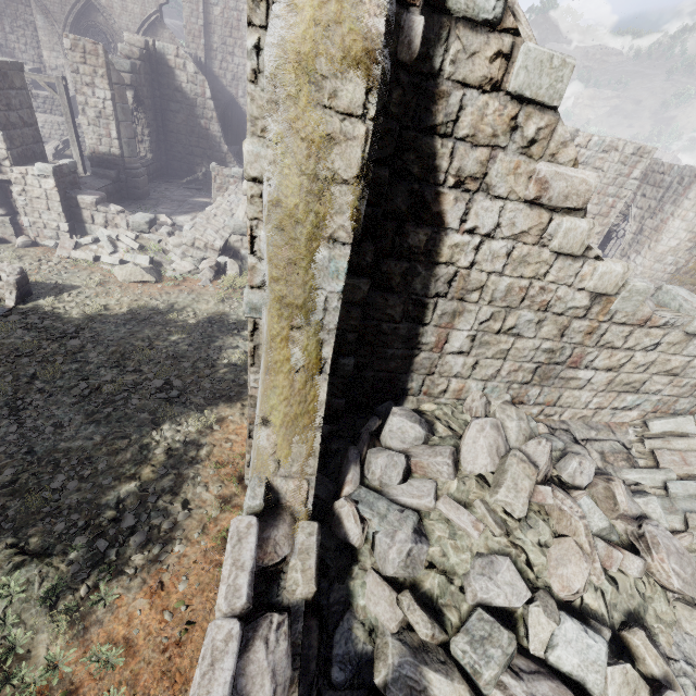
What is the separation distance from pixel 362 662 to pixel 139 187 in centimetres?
1865

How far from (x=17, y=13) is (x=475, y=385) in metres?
35.9

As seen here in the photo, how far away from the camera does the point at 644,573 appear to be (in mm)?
3801

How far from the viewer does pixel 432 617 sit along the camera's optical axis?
2932 millimetres

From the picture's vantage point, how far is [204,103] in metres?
18.4

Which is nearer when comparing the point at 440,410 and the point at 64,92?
the point at 440,410

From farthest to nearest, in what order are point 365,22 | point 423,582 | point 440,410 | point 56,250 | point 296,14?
1. point 56,250
2. point 440,410
3. point 423,582
4. point 365,22
5. point 296,14

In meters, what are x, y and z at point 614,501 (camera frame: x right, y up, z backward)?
(3.19, -1.84, -4.16)

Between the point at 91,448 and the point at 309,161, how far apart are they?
20.1ft

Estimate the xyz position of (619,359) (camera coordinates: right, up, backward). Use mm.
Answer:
(4112, -173, -5273)

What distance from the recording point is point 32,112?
11.7m

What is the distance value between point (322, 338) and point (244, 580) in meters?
1.97

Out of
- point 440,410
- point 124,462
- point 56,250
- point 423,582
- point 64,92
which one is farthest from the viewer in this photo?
point 64,92

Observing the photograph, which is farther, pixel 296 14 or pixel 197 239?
pixel 197 239

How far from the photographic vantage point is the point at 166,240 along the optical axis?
12617mm

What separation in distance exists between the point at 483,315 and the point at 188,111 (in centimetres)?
2117

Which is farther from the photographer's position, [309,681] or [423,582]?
[423,582]

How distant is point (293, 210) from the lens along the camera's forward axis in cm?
245

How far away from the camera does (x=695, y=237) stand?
13500 mm

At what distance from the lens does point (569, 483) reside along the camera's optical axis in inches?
175

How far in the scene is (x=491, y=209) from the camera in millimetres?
3781

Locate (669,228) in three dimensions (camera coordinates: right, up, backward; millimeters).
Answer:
(12416, 4601, -13445)

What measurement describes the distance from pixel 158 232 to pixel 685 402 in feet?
49.5
